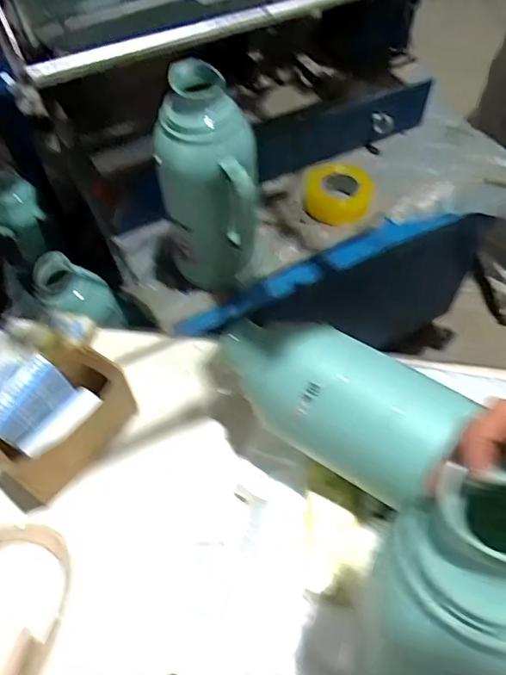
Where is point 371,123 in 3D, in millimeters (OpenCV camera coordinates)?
(252, -455, 1098)

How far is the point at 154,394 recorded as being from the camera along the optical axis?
2.674ft

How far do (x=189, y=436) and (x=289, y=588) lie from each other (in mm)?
267

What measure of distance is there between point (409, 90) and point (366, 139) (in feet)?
0.42

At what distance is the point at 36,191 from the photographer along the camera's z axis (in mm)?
1376

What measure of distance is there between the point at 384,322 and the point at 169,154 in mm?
977

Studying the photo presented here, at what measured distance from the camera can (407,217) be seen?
3.420 feet

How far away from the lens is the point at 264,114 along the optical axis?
3.353 feet

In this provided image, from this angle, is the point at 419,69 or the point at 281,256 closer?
the point at 281,256

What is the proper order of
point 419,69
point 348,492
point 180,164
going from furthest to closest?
point 419,69
point 180,164
point 348,492

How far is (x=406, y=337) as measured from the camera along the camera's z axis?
1.61 meters

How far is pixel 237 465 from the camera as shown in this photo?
2.437 ft

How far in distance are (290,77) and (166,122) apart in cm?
43.3

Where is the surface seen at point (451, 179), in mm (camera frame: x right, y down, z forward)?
(412, -328, 1072)

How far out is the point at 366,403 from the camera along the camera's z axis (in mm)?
587

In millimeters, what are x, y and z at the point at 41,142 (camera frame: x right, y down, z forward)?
(-584, -539, 1429)

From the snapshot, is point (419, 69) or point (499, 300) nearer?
point (419, 69)

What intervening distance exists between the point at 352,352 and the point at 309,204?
0.52 m

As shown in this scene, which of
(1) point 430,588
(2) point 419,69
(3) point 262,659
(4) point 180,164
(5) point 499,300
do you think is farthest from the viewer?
(5) point 499,300

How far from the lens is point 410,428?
575mm

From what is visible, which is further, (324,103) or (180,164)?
(324,103)

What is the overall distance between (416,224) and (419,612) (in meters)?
0.85

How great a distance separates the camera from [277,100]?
1.00 meters
